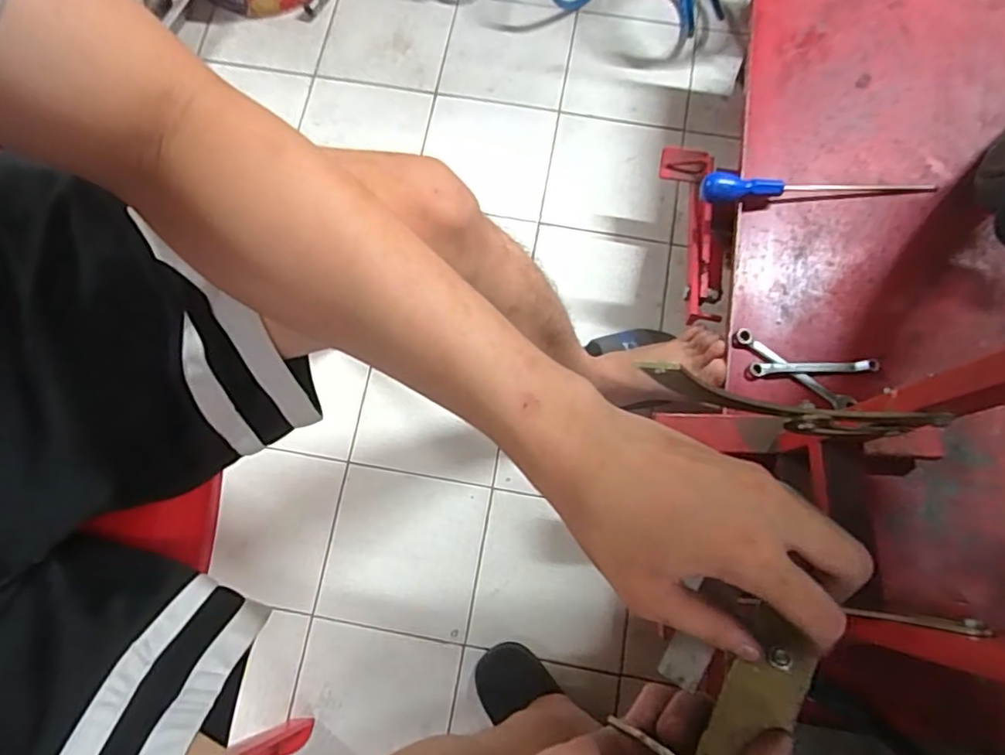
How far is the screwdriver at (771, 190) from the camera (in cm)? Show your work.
Edges: (698, 187), (935, 187)
Physical size parallel to the image plane ≈ 27.2 cm
Apparent size = 935 - 698 = 237 px
Focal length ≈ 600 px
Distance from the camera = focal length × physical size / apparent size = 600 × 27.2 / 237 = 68.9 cm
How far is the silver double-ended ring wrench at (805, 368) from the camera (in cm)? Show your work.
Edges: (747, 370), (880, 367)
Physical size parallel to the image plane ≈ 14.4 cm
Apparent size = √((880 - 747)² + (370 - 367)²) = 133 px
Distance from the camera = focal length × physical size / apparent size = 600 × 14.4 / 133 = 65.0 cm
